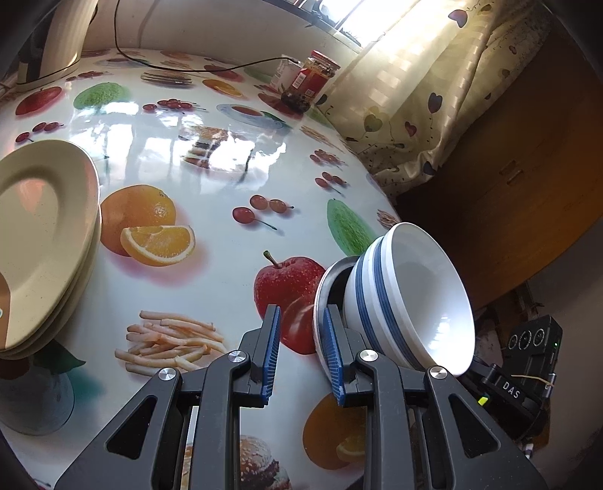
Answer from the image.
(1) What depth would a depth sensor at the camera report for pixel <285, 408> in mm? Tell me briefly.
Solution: The camera's distance to pixel <285, 408> comes out to 127 mm.
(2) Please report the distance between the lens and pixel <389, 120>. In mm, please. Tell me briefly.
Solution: The distance between the lens and pixel <389, 120> is 552 mm.
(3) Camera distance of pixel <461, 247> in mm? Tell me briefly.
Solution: The camera's distance to pixel <461, 247> comes out to 815 mm.
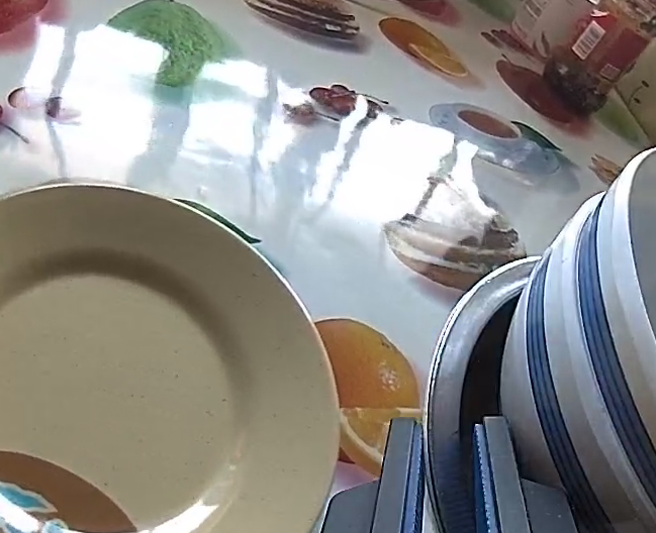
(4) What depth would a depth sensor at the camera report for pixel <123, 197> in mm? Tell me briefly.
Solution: The camera's distance to pixel <123, 197> comes out to 213 mm.
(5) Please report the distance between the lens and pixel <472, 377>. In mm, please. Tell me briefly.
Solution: The distance between the lens and pixel <472, 377> is 128 mm.
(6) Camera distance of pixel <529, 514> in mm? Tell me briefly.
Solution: The camera's distance to pixel <529, 514> comes out to 86 mm.
